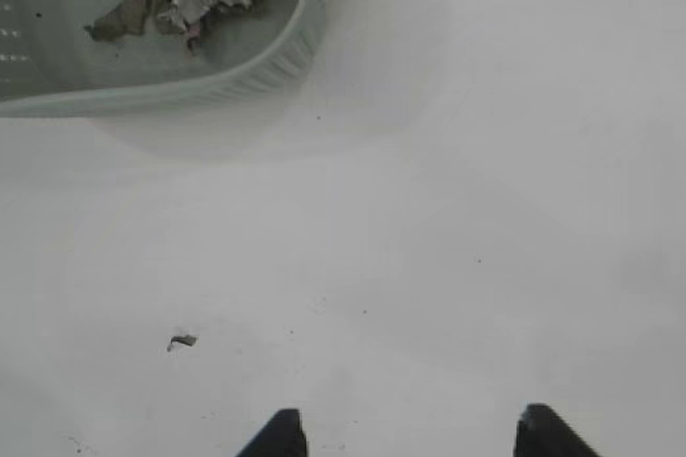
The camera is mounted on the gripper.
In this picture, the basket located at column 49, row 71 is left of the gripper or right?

Left

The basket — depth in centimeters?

27.6 cm

